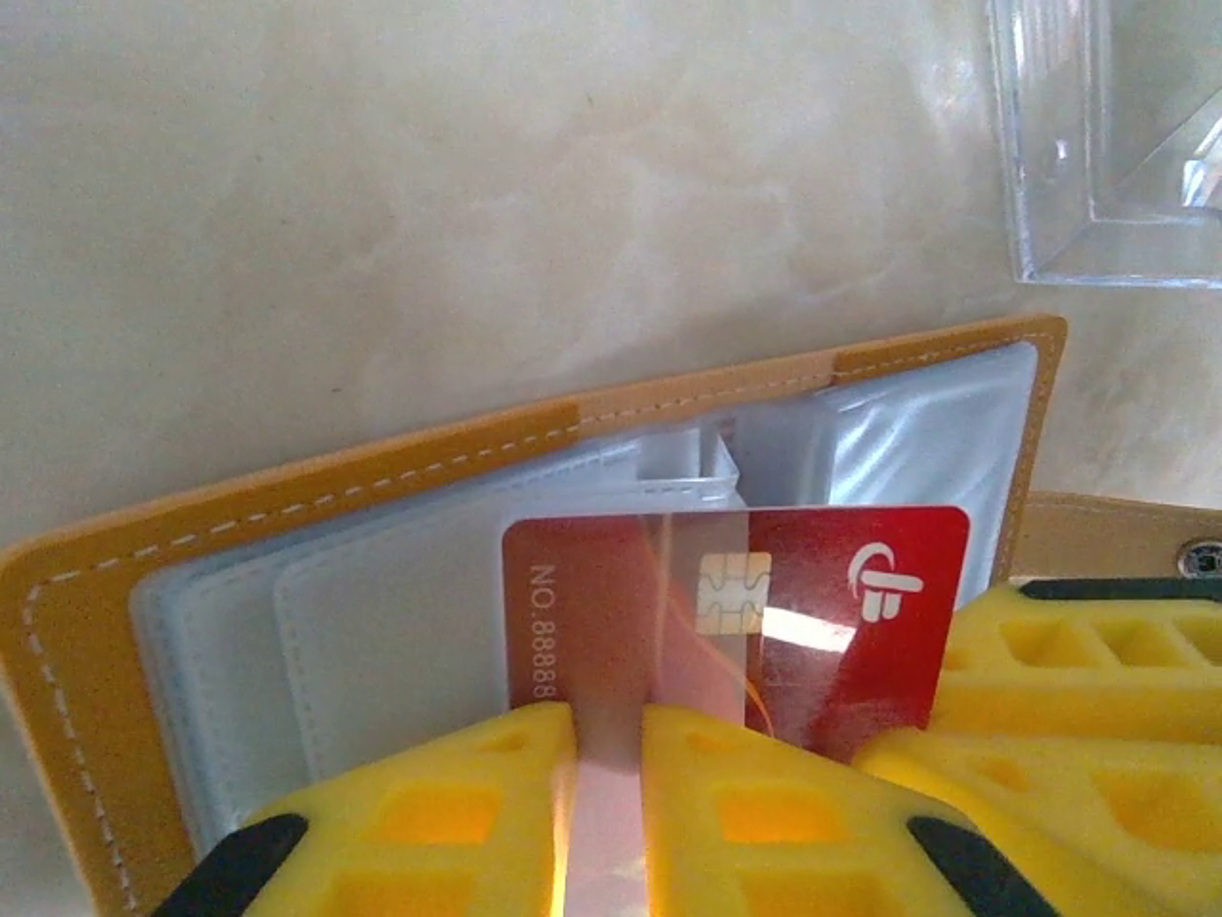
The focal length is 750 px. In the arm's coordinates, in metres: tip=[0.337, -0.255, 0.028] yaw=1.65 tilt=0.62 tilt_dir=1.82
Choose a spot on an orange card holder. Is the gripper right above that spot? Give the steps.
Orange card holder: at (287, 514)
Spot straight below the gripper: (604, 739)
Gap right in the image: about -0.031 m
Gap up in the image: about 0.036 m
Image right, in the arm's axes = (cos(yaw), sin(yaw)) = (cos(1.65), sin(1.65)) = (-0.079, 0.997)
Image up, in the arm's axes = (-sin(yaw), cos(yaw)) = (-0.997, -0.079)
Move = gap right * image right + gap up * image up = -0.031 * (-0.079, 0.997) + 0.036 * (-0.997, -0.079) = (-0.033, -0.034) m
New position = tip + move = (0.337, -0.255) + (-0.033, -0.034) = (0.304, -0.289) m
Distance to move = sqrt((-0.033)^2 + (-0.034)^2) = 0.047 m
Lined up (within 0.02 m)? 0.047 >= 0.02, so no
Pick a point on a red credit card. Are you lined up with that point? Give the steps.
Red credit card: at (860, 614)
Spot straight below the gripper: (604, 739)
Gap right in the image: about 0.025 m
Gap up in the image: about 0.017 m
Image right, in the arm's axes = (cos(yaw), sin(yaw)) = (cos(1.65), sin(1.65)) = (-0.079, 0.997)
Image up, in the arm's axes = (-sin(yaw), cos(yaw)) = (-0.997, -0.079)
Move = gap right * image right + gap up * image up = 0.025 * (-0.079, 0.997) + 0.017 * (-0.997, -0.079) = (-0.019, 0.024) m
New position = tip + move = (0.337, -0.255) + (-0.019, 0.024) = (0.318, -0.231) m
Distance to move = sqrt((-0.019)^2 + 0.024^2) = 0.031 m
Lined up (within 0.02 m)? 0.031 >= 0.02, so no
